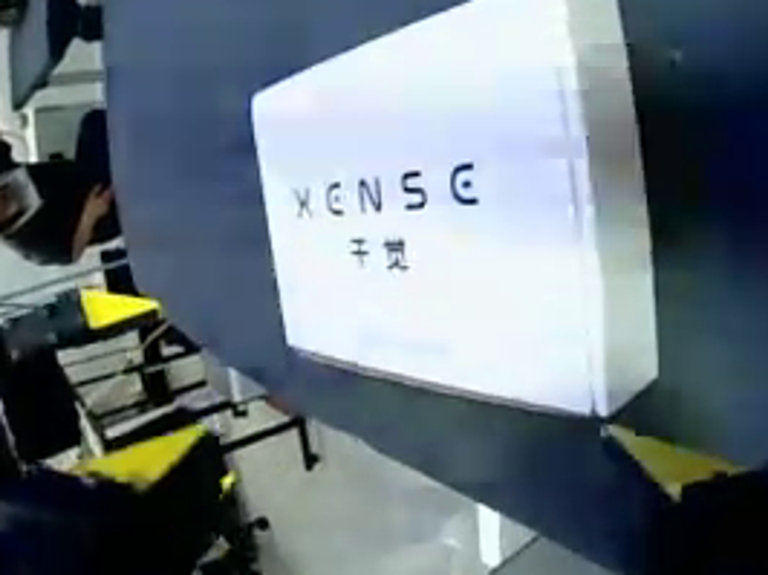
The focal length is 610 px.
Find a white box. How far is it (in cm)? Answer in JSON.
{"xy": [451, 166], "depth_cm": 22.4}
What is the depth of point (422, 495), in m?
1.595
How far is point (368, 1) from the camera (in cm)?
30.7
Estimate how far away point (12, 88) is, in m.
1.820
